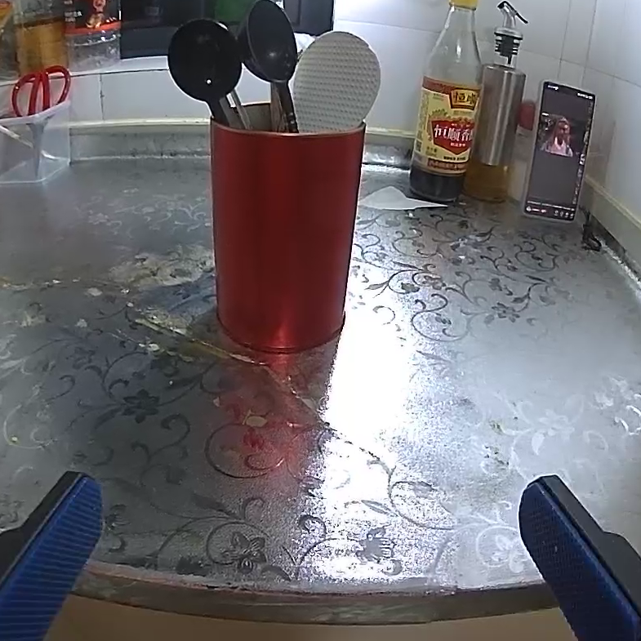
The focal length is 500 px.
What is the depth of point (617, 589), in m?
0.07
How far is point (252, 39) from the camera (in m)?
0.23
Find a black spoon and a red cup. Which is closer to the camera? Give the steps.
Black spoon: at (204, 53), depth ≈ 23.1 cm
Red cup: at (286, 193), depth ≈ 25.9 cm
Depths: 23.1 < 25.9
Answer: black spoon
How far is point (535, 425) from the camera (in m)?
0.28
